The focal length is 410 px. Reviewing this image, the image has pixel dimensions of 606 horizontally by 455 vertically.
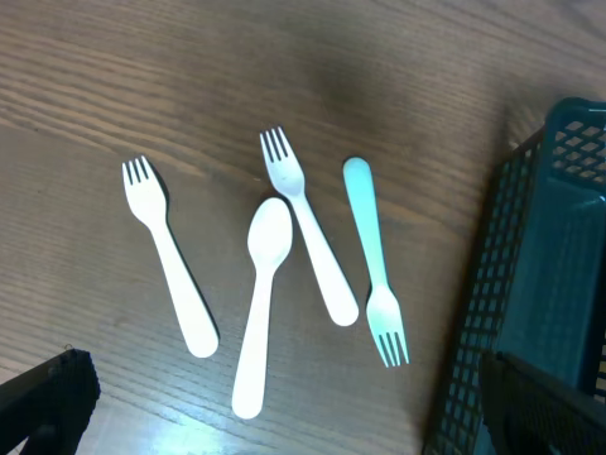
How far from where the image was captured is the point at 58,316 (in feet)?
0.945

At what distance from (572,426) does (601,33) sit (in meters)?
0.443

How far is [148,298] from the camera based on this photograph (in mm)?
298

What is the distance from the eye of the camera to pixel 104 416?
0.924 ft

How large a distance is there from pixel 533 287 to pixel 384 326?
0.125 m

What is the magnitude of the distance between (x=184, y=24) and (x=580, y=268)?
380 mm

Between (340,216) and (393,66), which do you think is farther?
(393,66)

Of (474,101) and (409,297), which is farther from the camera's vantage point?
(474,101)

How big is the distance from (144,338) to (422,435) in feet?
0.714

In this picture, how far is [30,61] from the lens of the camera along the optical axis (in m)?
0.315

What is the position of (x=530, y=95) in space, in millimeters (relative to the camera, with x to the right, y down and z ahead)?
(198, -115, 365)

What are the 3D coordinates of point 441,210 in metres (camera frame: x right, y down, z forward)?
(0.111, -0.014, 0.338)

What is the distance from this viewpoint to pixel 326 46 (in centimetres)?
34.8

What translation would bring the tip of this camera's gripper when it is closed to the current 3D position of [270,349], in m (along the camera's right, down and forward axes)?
(-0.018, 0.056, 0.208)

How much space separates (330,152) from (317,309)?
12.5cm

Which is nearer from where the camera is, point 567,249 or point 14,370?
point 14,370

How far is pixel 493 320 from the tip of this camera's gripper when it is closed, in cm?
21.7

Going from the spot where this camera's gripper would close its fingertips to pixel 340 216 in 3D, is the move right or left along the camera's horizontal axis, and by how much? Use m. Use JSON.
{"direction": "right", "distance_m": 0.035}

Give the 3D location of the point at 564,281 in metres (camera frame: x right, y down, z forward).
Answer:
(0.209, 0.043, 0.336)

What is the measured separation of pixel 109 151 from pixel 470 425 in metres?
0.315

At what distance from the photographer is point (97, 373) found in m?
0.286

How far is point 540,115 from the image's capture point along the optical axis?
0.363 m

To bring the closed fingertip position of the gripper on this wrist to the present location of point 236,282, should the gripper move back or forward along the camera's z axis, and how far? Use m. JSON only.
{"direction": "forward", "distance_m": 0.213}

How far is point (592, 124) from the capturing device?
0.909 ft

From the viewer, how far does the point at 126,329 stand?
0.293m
